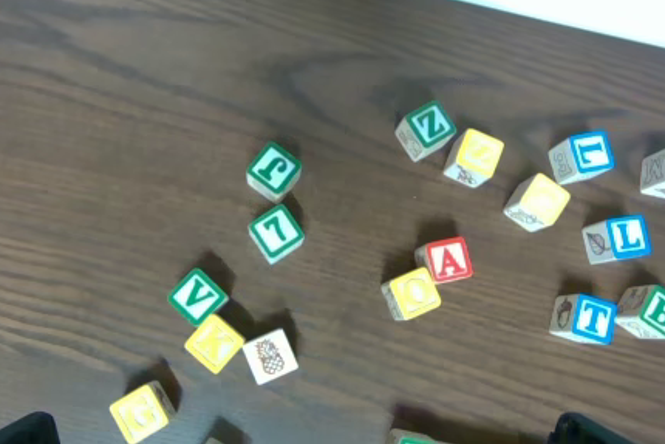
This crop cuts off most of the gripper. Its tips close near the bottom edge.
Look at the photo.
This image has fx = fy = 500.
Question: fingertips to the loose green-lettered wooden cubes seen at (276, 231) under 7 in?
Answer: No

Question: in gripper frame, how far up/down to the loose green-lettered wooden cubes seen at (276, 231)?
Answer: Down: 2.5 in

